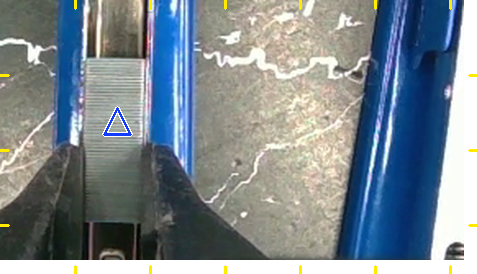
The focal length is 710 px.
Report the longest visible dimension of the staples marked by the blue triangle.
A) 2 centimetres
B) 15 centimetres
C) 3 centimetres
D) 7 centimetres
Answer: C
